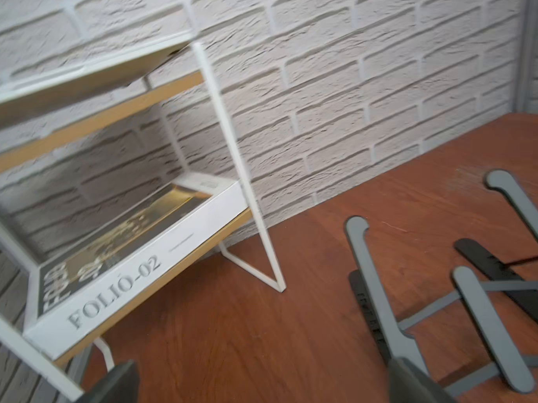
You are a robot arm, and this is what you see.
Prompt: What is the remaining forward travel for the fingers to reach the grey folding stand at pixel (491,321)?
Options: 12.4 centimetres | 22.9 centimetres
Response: 12.4 centimetres

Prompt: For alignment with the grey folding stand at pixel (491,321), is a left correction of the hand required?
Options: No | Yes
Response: No

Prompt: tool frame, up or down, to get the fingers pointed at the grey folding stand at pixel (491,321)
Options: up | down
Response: down

